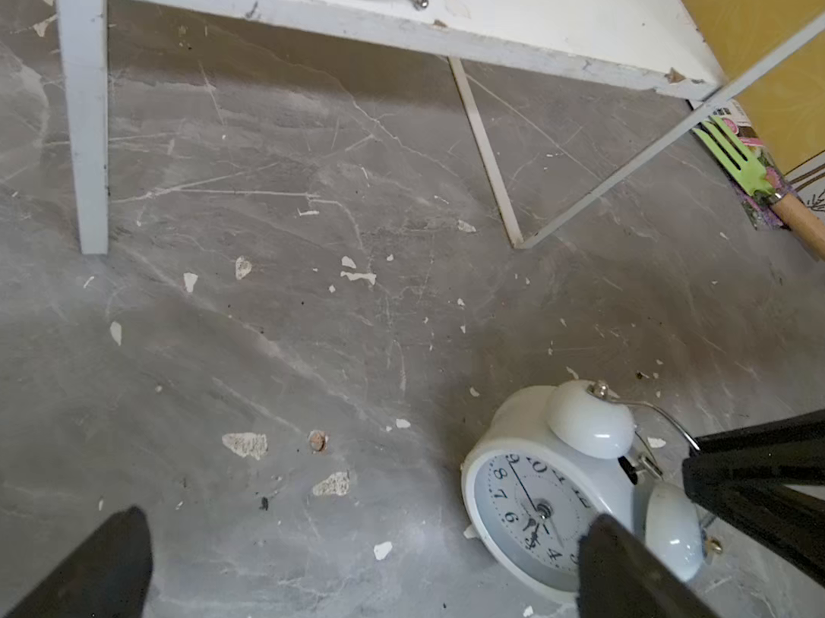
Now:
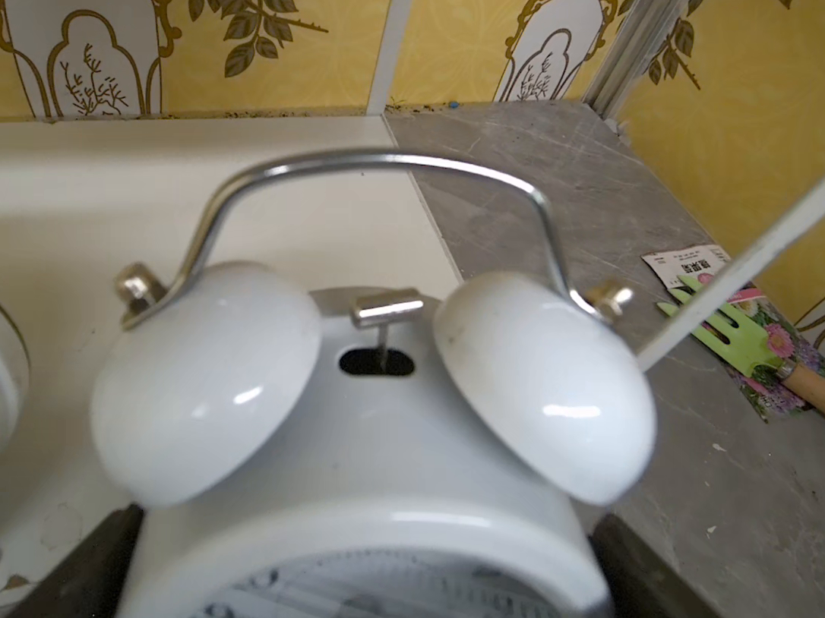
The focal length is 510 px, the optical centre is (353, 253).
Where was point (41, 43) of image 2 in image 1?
out of view
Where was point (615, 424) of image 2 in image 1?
moved
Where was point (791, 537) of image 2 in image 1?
[763, 300]
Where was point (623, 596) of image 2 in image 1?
on the gripper
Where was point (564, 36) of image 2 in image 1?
out of view
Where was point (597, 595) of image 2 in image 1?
moved
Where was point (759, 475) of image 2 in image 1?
[748, 259]
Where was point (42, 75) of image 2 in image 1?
out of view
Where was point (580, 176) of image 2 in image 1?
hidden
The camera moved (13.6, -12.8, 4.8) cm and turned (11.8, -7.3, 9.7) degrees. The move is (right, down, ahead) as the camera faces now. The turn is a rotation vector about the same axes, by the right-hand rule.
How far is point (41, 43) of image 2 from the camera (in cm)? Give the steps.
Match in image 1: out of view, so can't triangulate
Depth ≈ 47.0 cm
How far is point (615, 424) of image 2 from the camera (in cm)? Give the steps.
Match in image 1: it moved, so can't triangulate
Depth ≈ 6.9 cm
